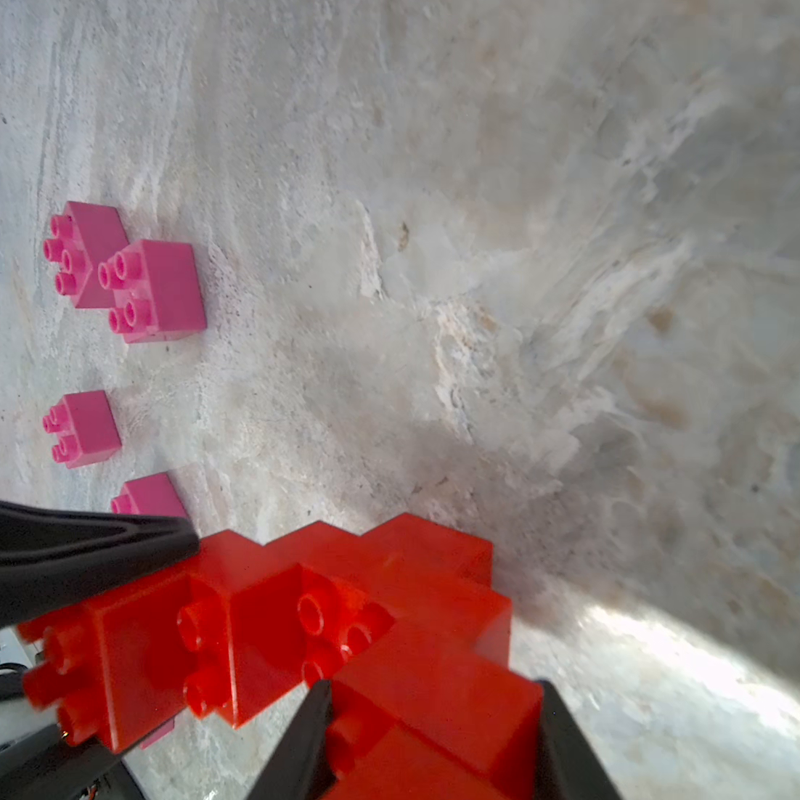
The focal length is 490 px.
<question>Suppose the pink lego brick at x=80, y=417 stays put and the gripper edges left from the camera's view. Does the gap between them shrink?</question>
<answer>Yes.</answer>
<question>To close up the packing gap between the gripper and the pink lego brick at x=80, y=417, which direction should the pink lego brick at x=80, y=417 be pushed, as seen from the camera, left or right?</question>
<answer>Right.</answer>
